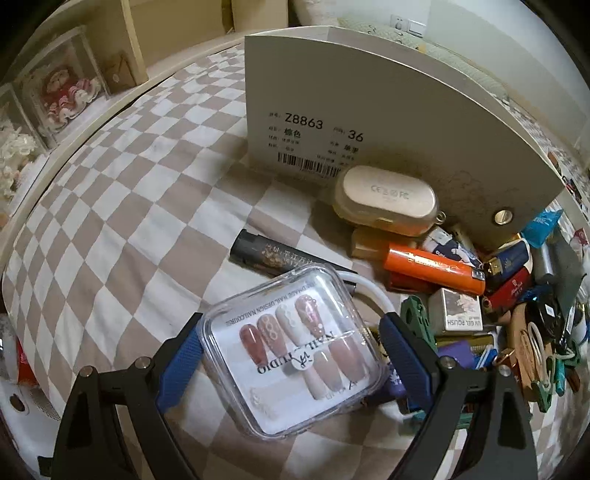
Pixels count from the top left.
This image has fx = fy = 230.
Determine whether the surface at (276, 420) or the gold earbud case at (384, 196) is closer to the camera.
The surface at (276, 420)
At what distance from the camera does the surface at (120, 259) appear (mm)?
Approx. 130 millimeters
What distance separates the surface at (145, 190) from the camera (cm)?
Approx. 16.2 centimeters
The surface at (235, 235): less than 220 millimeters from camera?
Yep
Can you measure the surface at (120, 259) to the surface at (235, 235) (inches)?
Approx. 3.6 inches
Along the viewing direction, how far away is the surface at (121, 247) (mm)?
Approx. 135 millimeters
